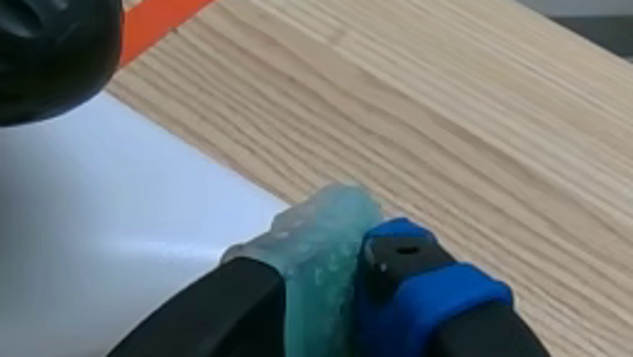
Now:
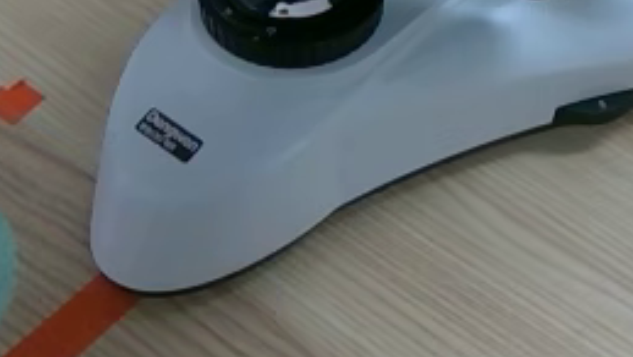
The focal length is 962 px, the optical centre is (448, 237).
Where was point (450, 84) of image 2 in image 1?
out of view
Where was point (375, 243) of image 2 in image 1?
out of view
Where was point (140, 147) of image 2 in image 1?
out of view
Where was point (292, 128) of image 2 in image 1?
out of view
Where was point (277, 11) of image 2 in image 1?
out of view
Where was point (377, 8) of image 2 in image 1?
out of view
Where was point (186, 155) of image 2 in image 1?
out of view
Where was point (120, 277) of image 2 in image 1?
out of view
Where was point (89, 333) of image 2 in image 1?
out of view
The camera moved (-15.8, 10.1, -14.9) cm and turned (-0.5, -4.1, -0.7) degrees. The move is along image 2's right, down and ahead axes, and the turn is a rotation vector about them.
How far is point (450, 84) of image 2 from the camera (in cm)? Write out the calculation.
Same point in image 1: out of view, so can't triangulate
Depth ≈ 35.6 cm
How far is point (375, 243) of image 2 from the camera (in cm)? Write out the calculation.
Same point in image 1: out of view, so can't triangulate
Depth ≈ 37.8 cm
